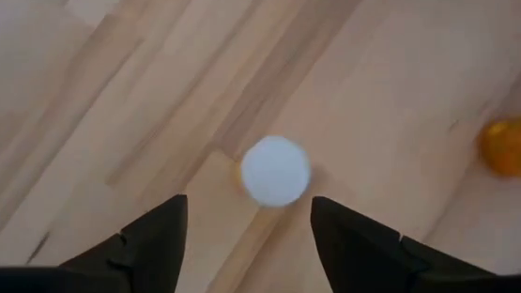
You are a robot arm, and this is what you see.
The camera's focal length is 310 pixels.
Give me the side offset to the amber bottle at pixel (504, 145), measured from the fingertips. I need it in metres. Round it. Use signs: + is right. 0.15
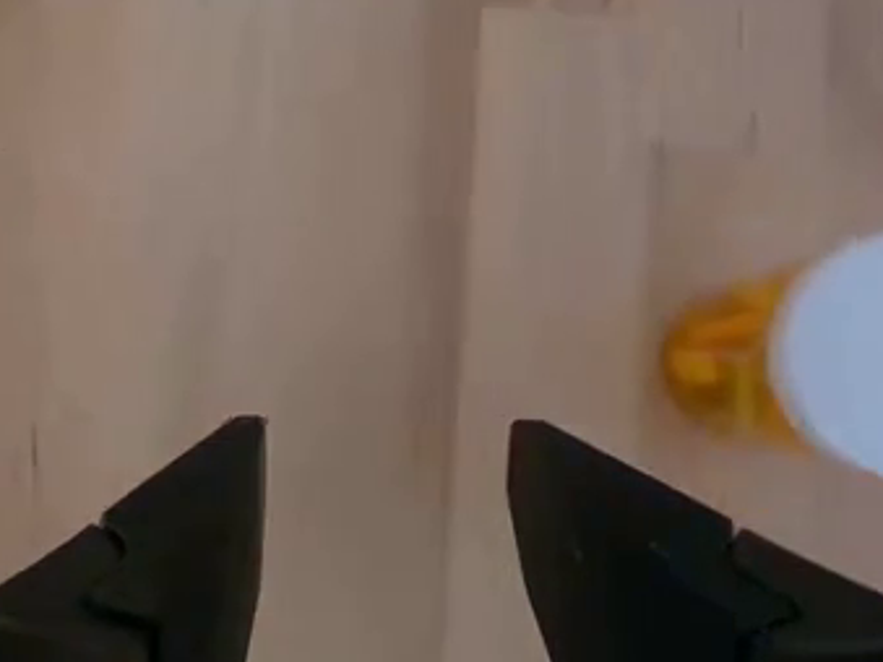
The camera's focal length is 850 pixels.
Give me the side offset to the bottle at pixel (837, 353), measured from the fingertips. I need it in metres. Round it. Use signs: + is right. 0.08
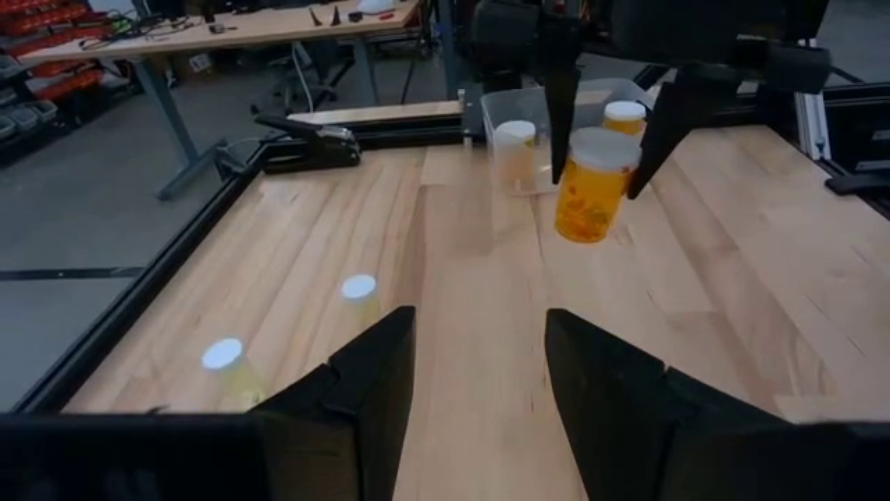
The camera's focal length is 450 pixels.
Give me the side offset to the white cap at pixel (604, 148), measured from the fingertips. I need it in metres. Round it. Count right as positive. 0.08
